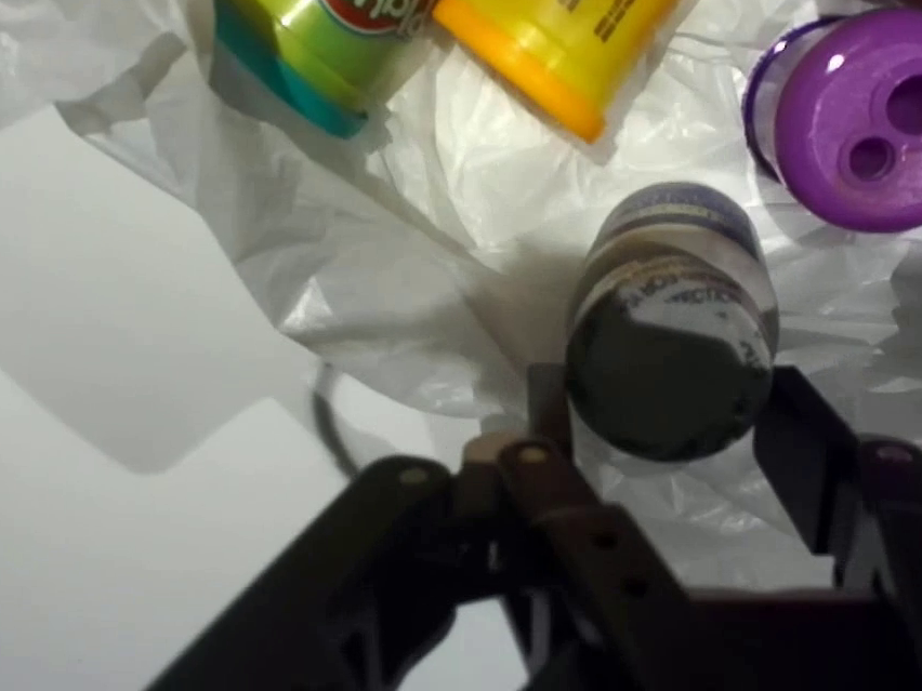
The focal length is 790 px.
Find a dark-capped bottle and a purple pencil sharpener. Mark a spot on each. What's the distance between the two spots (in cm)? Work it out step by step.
Dark-capped bottle: at (673, 330), depth ≈ 14.4 cm
Purple pencil sharpener: at (882, 119), depth ≈ 15.8 cm
Offset across the image ≈ 6.1 cm
Depth offset = 15.8 − 14.4 = 1.4 cm
Distance = √(offset across the image² + depth offset²) = √(6.1² + 1.4²) = 6.3 cm
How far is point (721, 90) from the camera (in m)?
0.214
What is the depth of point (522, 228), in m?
0.231
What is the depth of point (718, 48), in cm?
21.0
